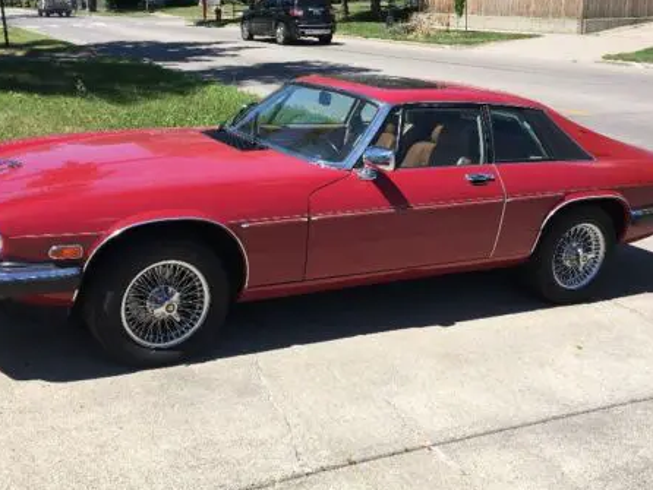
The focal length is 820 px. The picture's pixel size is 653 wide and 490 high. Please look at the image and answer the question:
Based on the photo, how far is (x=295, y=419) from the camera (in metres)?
3.70

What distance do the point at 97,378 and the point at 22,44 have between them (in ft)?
75.5

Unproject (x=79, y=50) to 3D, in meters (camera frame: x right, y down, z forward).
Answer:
(-6.97, -5.50, 22.75)

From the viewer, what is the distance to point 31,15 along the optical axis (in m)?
58.4

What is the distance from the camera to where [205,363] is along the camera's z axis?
416cm

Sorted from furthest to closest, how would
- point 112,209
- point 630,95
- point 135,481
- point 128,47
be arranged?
point 128,47 → point 630,95 → point 112,209 → point 135,481

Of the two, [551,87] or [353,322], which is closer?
[353,322]

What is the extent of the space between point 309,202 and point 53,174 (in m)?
1.29

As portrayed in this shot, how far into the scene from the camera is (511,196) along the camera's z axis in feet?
15.7

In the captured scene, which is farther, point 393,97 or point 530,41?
point 530,41

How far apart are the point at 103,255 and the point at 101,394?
0.64 metres

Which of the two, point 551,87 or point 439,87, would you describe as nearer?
point 439,87

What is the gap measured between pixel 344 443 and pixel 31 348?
69.0 inches

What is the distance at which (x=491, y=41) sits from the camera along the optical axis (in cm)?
2784

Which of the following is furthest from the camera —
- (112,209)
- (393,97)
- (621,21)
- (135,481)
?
(621,21)

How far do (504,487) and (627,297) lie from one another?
2.61 meters

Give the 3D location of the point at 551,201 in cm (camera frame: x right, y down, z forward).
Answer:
(133, -26, 491)

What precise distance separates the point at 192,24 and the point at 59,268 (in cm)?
4111

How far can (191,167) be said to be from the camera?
4173 mm

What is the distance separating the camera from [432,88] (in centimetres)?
501

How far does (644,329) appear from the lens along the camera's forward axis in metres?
4.91

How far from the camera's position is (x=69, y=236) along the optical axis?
12.0 feet

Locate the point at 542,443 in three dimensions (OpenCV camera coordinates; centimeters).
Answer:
(92, 85, 360)
